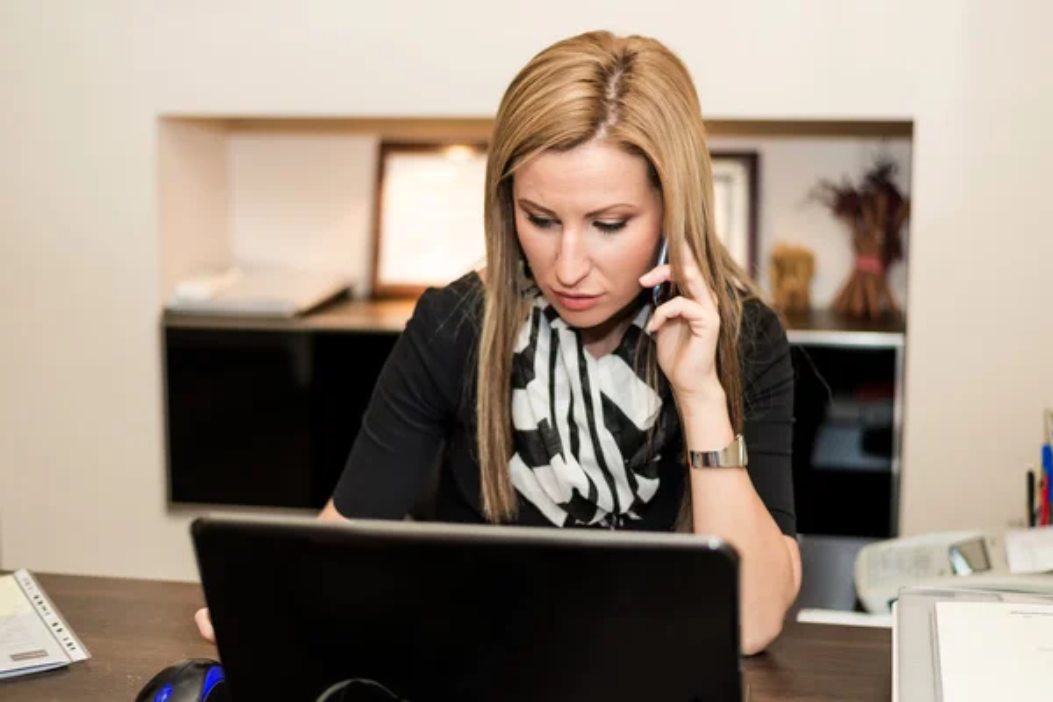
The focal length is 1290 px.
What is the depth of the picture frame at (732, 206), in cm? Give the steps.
Edge pixels: (749, 151), (749, 275)
Physical span across the line of sight ~ 25.5 cm
Span in the image = 275 - 151 = 124 px
Distance from the camera = focal length * physical span / span in the image = 1290 * 25.5 / 124 = 265.3 cm
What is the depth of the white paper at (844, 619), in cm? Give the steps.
Edge pixels: (796, 615), (892, 621)
Physical span across the line of sight ~ 9.8 cm
Span in the image = sqrt((892 - 796)**2 + (621 - 615)**2) = 96 px
Distance from the camera = focal length * physical span / span in the image = 1290 * 9.8 / 96 = 131.7 cm
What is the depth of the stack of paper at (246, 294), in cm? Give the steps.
Edge pixels: (172, 292), (347, 290)
Physical span across the line of sight ~ 35.7 cm
Span in the image = sqrt((347 - 172)**2 + (292 - 290)**2) = 175 px
Distance from the camera = focal length * physical span / span in the image = 1290 * 35.7 / 175 = 263.2 cm
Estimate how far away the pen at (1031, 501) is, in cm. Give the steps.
Edge pixels: (1030, 468), (1031, 527)
Physical span across the line of sight ~ 8.0 cm
Span in the image = sqrt((1031 - 1030)**2 + (527 - 468)**2) = 59 px
Distance from the camera = focal length * physical span / span in the image = 1290 * 8.0 / 59 = 174.9 cm
